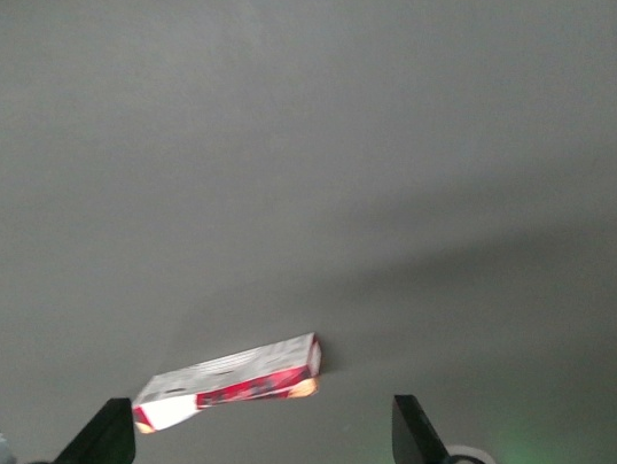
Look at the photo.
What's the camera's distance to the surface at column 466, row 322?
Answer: 56.1 centimetres.
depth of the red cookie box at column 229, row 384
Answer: 51.3 centimetres.
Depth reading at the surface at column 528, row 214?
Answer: 51.9 centimetres.
